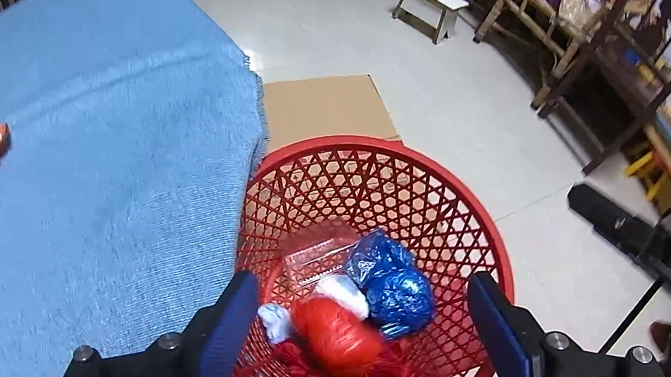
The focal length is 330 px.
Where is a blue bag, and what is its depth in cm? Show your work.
Pixel: (393, 287)
Endpoints: (365, 299), (417, 268)
Size in pixels = √((417 − 365)² + (299 − 268)²) = 61 px
Real size ≈ 5.9 cm
Depth = focal length × real size ÷ size in pixels = 330 × 5.9 ÷ 61 = 31.9 cm
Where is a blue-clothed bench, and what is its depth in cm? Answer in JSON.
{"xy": [97, 145], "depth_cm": 17.2}
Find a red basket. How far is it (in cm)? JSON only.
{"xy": [489, 245], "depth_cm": 26.3}
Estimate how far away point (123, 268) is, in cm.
13.9
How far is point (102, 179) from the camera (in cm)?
16.1
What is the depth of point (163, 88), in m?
0.207
